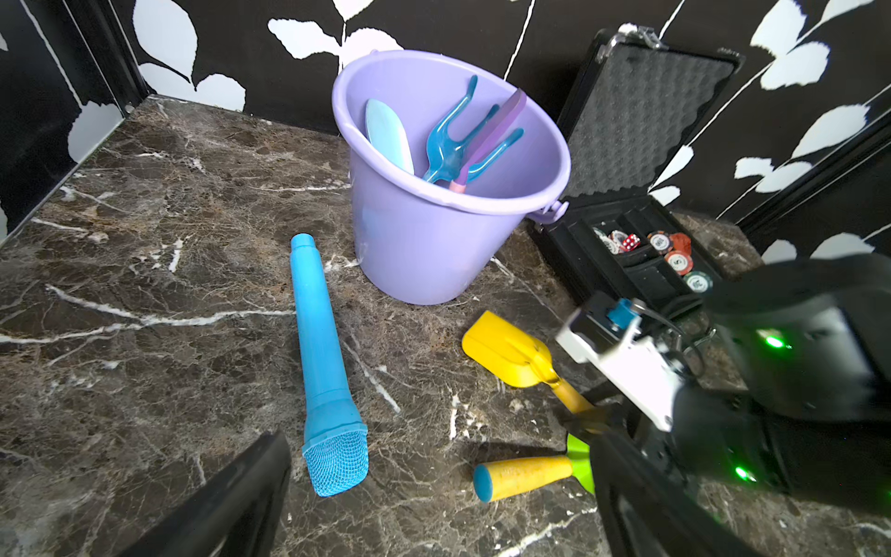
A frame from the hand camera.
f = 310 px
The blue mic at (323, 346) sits 27.2 centimetres from the camera.
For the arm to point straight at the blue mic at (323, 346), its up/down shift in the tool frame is 9.0 centimetres down.
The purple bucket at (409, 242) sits 26.5 centimetres from the camera.
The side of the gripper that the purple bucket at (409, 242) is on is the left.
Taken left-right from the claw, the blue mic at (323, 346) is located 9.9 centimetres left.
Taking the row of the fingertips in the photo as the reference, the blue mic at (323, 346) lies above it.
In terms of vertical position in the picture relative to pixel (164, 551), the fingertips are further up.
